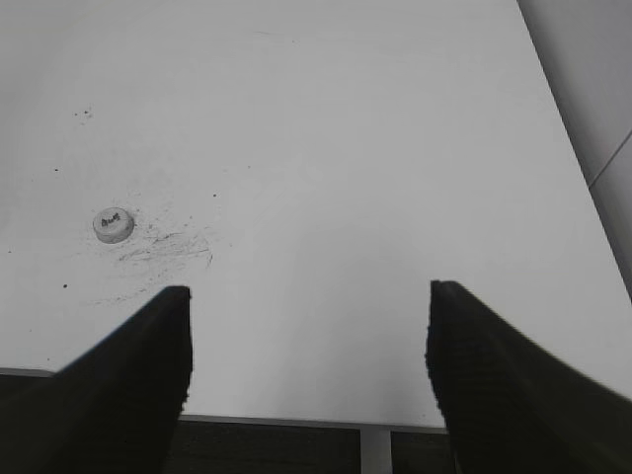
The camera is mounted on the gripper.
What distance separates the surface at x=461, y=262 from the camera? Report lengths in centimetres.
Depth: 40.4 cm.
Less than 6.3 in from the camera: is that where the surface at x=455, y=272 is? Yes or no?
No.
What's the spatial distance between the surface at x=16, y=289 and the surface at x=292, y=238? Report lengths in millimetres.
About 216 mm.
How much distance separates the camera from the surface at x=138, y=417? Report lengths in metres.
I'd say 0.086 m.
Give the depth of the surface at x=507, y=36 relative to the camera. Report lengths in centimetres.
Maybe 58.9 cm.
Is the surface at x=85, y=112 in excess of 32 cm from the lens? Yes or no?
Yes.
